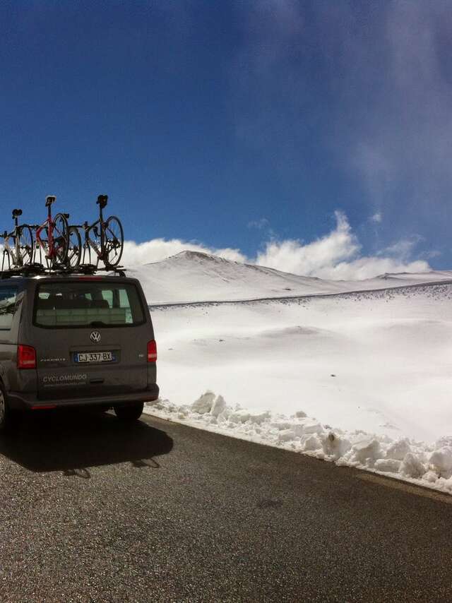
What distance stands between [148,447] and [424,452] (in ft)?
10.0

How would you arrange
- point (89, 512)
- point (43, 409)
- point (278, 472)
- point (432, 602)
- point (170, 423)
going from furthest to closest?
point (170, 423)
point (43, 409)
point (278, 472)
point (89, 512)
point (432, 602)

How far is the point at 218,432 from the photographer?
722 centimetres

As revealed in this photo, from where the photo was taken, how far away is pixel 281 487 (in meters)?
4.92

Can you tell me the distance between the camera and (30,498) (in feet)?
15.1

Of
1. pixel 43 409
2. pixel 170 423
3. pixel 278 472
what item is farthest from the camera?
pixel 170 423

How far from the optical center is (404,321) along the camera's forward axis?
104ft

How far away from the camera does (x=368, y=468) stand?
548 centimetres

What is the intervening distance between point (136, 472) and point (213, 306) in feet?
128

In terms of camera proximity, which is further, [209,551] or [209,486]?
[209,486]

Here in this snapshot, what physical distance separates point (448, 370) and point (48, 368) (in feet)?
48.9

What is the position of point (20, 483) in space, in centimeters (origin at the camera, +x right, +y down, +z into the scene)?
(-190, 168, 502)

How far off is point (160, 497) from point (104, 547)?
104 centimetres

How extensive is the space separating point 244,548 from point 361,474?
2.04 metres

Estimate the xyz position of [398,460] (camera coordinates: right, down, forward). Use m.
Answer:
(1.74, 1.60, 5.50)

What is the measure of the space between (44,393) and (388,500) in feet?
12.9

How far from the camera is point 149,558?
11.5 feet

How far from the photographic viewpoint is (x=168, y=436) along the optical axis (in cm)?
694

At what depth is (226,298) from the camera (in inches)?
2509

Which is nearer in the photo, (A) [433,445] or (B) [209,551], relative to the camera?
(B) [209,551]

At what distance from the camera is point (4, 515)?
4230mm

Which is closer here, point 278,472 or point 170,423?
point 278,472

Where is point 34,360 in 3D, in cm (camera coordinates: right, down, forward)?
(-222, 68, 630)
